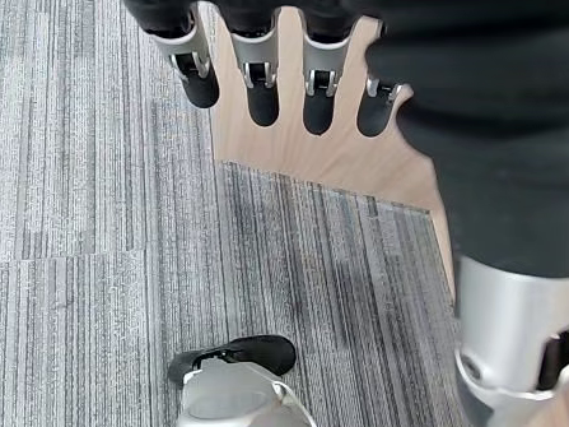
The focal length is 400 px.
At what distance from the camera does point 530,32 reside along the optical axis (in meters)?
0.05

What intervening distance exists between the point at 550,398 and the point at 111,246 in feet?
2.00

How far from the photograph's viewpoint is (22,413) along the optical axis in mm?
513

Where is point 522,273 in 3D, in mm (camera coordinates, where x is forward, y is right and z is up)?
(62, 38, -9)

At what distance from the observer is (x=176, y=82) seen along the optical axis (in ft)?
2.31

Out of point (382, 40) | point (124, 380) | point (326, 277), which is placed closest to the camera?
point (382, 40)

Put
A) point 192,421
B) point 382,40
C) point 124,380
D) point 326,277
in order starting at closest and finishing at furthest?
point 382,40 < point 192,421 < point 124,380 < point 326,277

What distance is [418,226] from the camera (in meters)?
0.71

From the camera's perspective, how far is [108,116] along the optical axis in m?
0.66

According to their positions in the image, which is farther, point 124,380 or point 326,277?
point 326,277

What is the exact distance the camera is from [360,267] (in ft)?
2.18

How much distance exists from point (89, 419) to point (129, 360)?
0.09 meters

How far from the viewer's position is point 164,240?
61.6 cm

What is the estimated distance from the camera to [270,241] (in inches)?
25.46

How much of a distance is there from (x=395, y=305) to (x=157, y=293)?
0.38 meters

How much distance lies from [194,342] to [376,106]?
19.92 inches

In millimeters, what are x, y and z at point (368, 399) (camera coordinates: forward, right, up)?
(605, 130, -287)

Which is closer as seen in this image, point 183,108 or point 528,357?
point 528,357

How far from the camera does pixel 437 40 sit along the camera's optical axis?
5.4cm

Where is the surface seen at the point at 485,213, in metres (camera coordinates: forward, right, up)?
(0.062, 0.031, 0.000)

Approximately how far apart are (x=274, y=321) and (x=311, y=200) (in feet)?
0.70

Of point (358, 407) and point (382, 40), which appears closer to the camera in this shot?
point (382, 40)

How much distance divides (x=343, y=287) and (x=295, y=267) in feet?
0.28
